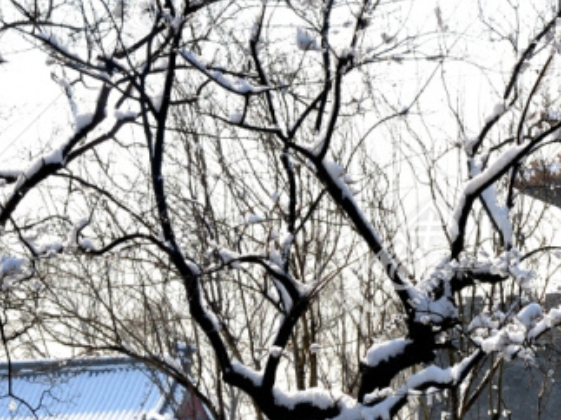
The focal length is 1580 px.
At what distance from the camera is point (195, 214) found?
12.4 m

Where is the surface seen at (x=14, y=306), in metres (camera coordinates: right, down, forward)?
(-2.16, 0.79, 13.03)

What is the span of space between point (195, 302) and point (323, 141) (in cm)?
125

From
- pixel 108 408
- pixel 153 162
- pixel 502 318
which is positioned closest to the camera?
pixel 153 162

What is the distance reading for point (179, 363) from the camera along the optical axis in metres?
17.1

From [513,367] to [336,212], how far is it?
1534 centimetres

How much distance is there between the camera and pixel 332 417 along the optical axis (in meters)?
9.66

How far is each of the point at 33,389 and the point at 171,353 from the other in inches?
566

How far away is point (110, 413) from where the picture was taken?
98.8ft

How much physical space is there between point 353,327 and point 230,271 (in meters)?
3.71

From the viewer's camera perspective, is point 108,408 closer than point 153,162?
No

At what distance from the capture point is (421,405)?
19190 mm

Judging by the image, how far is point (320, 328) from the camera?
16514 millimetres

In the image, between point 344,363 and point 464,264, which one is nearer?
point 464,264

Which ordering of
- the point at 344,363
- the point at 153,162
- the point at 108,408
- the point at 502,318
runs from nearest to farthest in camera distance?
the point at 153,162 → the point at 502,318 → the point at 344,363 → the point at 108,408

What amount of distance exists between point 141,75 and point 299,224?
2652 millimetres

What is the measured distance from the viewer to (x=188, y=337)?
17986 mm

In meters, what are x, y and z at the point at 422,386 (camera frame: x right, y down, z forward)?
(0.88, 1.09, 9.71)

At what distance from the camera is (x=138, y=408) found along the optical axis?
30.0m

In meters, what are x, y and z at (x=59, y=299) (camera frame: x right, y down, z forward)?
(-2.39, 0.98, 17.37)

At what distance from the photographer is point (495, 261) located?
9.62 m

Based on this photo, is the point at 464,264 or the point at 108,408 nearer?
the point at 464,264

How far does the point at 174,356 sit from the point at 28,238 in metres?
6.81
